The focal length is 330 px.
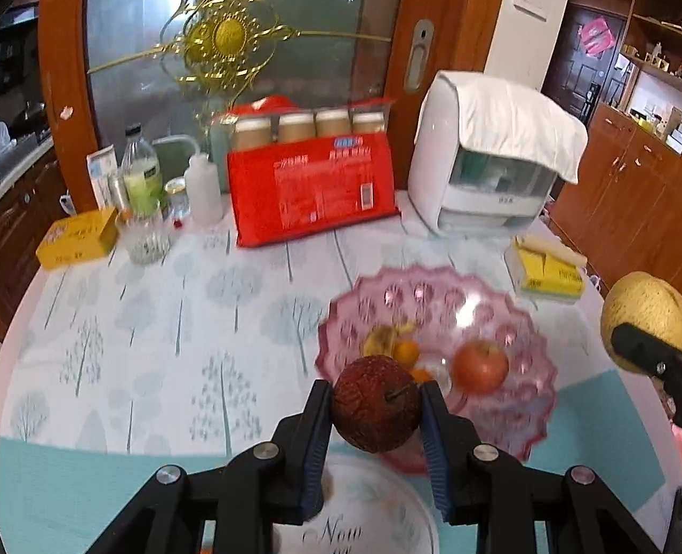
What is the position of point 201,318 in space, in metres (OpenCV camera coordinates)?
(-0.192, 0.053, 0.418)

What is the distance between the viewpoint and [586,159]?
161.1cm

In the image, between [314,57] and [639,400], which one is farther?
[314,57]

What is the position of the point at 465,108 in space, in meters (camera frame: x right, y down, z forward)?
(0.169, -0.243, 0.395)

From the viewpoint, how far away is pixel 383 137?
1.712ft

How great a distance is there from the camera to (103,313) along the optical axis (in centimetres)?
40.7

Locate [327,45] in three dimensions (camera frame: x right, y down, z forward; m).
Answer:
(-0.035, -0.438, 0.507)

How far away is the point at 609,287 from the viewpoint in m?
1.52

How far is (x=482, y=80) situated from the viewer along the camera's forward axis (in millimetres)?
408

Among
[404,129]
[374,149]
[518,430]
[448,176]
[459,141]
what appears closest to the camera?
[518,430]

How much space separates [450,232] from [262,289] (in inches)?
13.86

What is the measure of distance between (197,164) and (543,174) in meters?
0.62

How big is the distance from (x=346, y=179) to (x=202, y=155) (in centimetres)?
25.1

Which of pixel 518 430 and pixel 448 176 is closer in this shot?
pixel 518 430

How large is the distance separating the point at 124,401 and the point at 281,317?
23.9 centimetres

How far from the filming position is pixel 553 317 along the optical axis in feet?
1.51

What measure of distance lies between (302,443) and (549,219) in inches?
100.32

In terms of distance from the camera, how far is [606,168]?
1460mm

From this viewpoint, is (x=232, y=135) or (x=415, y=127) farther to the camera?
(x=415, y=127)

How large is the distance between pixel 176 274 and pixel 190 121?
1.056 feet

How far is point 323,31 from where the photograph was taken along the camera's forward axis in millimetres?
483

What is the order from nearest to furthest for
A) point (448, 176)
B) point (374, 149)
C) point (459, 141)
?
1. point (459, 141)
2. point (448, 176)
3. point (374, 149)

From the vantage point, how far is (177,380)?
34.8cm
